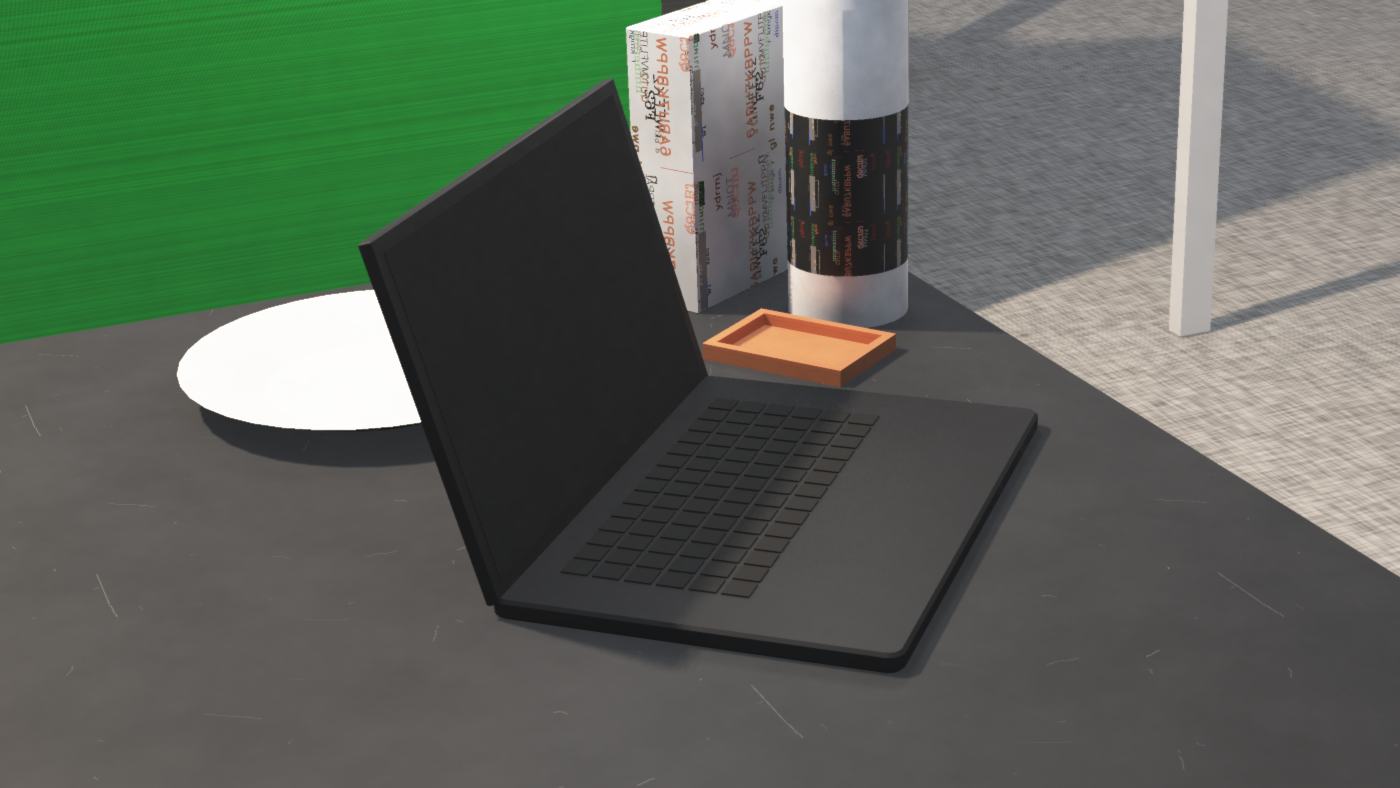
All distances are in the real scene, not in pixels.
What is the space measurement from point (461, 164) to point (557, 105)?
0.351ft

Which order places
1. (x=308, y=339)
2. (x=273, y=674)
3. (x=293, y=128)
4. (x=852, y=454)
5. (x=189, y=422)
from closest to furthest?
(x=273, y=674), (x=852, y=454), (x=189, y=422), (x=308, y=339), (x=293, y=128)

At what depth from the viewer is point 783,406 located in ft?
4.952

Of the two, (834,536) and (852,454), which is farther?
(852,454)

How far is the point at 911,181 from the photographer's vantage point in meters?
4.187

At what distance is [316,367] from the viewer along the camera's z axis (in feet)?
5.334

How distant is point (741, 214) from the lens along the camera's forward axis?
5.676 feet

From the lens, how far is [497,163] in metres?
1.351

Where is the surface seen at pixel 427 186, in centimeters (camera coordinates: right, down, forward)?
(-25.4, -19.3, 216.5)

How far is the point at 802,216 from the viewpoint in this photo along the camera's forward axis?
1657mm

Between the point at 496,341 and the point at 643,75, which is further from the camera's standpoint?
the point at 643,75

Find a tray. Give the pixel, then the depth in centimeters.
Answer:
[800,347], 163.4 centimeters

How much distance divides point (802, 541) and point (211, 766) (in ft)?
1.195

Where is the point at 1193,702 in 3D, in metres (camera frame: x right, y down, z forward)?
(0.248, 0.155, 1.168)

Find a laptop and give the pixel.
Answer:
[652, 444]

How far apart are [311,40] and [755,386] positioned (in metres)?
0.723

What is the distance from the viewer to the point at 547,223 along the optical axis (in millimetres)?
1394

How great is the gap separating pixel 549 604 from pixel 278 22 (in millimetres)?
954

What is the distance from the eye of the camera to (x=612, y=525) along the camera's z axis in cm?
135.1
